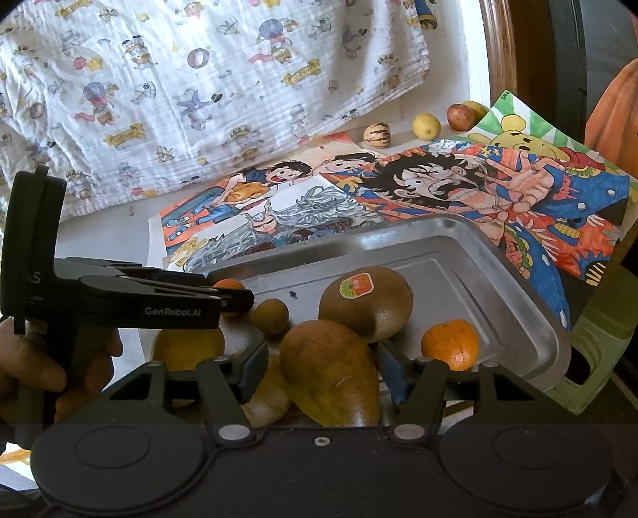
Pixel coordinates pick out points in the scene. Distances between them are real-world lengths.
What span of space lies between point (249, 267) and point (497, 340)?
0.748ft

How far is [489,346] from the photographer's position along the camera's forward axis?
0.592ft

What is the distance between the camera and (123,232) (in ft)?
1.57

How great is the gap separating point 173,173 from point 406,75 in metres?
0.48

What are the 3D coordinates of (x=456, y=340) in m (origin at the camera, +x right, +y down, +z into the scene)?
(0.080, 0.039, 0.162)

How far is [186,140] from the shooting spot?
0.41m

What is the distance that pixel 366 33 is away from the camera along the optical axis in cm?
41.9

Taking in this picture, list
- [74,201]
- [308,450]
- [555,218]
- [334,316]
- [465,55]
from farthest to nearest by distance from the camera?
[465,55]
[74,201]
[555,218]
[334,316]
[308,450]

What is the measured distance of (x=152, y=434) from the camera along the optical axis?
49 millimetres

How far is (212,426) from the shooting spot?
0.184ft

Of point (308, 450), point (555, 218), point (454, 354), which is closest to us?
point (308, 450)

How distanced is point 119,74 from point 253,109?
0.25 m

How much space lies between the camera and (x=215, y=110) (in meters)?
0.41

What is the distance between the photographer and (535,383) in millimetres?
138

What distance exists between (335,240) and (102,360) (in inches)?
8.91

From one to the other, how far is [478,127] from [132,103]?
0.67 m

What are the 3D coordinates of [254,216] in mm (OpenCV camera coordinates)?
(-91, -78, 391)

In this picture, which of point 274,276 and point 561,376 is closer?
point 561,376

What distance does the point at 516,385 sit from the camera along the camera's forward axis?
0.225ft

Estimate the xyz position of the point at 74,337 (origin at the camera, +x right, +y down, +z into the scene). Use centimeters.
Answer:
(-13.9, 3.5, 12.1)

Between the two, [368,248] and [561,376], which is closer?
[561,376]

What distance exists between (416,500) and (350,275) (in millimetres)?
162

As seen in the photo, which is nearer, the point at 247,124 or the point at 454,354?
the point at 454,354
